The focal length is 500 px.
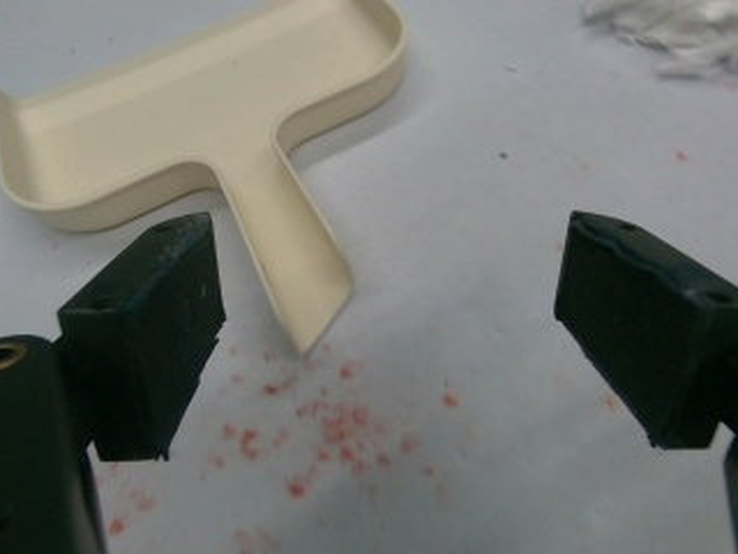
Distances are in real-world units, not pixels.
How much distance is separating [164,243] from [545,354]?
0.373 ft

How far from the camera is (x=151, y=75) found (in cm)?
23.9

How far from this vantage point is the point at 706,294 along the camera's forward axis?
76mm

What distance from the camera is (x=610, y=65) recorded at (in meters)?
0.21

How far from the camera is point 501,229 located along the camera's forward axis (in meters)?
0.18

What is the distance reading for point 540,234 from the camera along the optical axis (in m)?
0.17

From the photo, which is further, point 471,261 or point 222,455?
point 471,261

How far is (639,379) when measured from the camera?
0.288ft

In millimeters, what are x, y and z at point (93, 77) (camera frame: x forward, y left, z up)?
(239, 133, 96)

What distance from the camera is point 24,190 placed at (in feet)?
0.65

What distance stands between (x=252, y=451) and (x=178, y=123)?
0.15 m

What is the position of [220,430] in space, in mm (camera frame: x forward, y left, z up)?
(152, 45, -47)

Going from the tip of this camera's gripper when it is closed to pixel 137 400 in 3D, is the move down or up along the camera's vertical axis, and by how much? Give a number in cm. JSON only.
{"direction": "down", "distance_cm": 2.3}

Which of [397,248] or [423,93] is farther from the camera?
[423,93]

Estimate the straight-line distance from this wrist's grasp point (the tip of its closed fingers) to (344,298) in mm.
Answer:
63

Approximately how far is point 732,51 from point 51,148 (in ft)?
0.96

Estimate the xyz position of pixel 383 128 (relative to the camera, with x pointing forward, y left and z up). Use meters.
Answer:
(0.206, -0.006, 0.061)

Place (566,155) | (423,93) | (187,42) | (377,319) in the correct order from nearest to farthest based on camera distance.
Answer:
(377,319) → (566,155) → (423,93) → (187,42)

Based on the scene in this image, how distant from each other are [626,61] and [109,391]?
0.23 metres

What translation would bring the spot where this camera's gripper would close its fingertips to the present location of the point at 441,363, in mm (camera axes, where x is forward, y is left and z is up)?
(48, -19, -31)

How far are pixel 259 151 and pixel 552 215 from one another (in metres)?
0.12

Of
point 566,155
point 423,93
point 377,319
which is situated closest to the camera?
point 377,319

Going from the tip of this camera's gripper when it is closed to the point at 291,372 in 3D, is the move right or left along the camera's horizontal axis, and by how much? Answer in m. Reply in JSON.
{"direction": "left", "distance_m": 0.028}

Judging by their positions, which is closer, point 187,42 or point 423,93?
point 423,93

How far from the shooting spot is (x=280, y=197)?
0.635 ft

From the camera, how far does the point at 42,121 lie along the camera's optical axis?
228mm

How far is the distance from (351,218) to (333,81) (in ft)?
0.25
